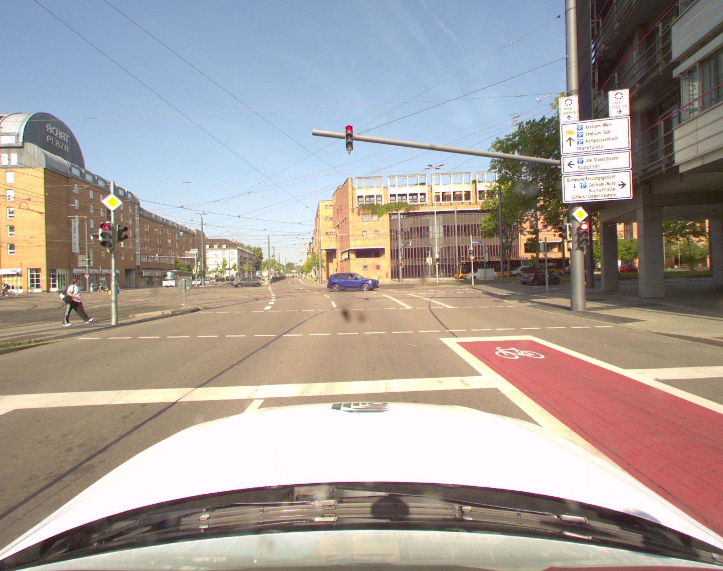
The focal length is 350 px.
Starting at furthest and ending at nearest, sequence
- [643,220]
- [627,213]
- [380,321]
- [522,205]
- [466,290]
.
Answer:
[522,205]
[466,290]
[627,213]
[643,220]
[380,321]

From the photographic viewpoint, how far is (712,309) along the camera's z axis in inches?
427

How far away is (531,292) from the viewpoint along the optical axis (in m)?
23.4

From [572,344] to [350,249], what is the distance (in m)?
61.0

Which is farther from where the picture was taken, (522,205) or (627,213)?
(522,205)

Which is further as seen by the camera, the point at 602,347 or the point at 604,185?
the point at 604,185

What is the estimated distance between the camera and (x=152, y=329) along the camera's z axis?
9.87m

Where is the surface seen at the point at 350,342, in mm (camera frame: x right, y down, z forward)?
(-250, 1232, 7728)

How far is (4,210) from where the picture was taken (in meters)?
51.9

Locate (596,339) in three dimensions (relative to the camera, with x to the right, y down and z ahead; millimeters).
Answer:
(5104, 1144, 7650)

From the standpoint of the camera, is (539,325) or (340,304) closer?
(539,325)

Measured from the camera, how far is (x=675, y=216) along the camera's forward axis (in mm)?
18274

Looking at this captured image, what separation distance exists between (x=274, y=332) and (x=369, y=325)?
8.84ft

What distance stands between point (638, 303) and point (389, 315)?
968 centimetres

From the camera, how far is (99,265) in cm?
6670

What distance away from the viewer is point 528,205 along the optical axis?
32698 millimetres

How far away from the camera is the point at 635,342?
7.36m

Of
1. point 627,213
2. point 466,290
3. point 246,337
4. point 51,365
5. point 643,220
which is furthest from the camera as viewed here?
point 466,290

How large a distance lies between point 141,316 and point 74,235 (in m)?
60.3

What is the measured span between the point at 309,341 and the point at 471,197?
6432cm

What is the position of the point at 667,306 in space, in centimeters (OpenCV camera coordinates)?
(1050, 70, 1210)

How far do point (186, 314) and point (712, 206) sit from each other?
2303cm

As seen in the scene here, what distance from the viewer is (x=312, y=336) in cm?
848
